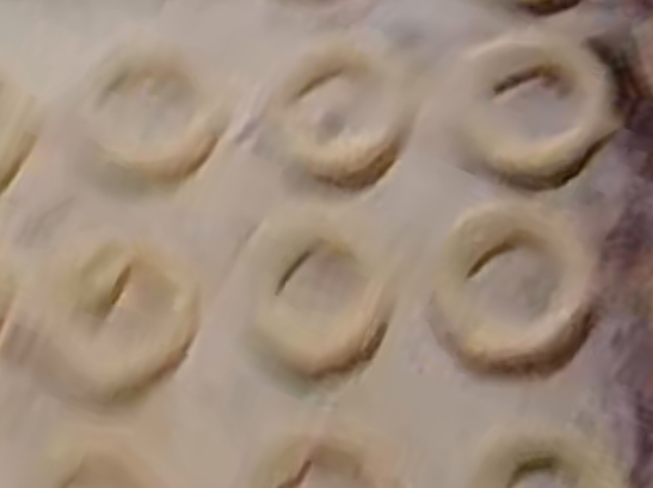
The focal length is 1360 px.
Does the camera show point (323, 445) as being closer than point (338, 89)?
Yes

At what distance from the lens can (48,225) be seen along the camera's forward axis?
574 millimetres

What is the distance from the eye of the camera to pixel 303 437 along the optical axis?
0.54 metres

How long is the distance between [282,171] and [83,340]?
108mm

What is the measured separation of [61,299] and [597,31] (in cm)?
26.0

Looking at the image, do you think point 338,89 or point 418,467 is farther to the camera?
point 338,89

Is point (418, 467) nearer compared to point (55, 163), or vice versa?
point (418, 467)

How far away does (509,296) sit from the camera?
0.55 metres

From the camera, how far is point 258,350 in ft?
1.81

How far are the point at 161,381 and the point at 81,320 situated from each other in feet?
0.14

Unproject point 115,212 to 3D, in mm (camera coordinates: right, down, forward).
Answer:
(-89, -13, 576)

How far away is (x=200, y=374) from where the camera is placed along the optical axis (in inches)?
21.66

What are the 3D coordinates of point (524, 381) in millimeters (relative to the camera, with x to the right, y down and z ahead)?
(78, 54, 535)

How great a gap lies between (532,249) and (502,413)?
0.228 feet

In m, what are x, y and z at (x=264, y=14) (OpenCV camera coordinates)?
(-0.028, -0.104, 0.606)

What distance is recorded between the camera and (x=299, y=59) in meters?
0.60

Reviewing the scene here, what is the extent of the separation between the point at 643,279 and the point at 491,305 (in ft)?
0.21

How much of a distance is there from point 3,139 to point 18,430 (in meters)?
0.12

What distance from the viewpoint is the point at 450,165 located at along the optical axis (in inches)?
22.58

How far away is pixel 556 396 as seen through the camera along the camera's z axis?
0.53 m

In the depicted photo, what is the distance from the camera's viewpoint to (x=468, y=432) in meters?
0.53
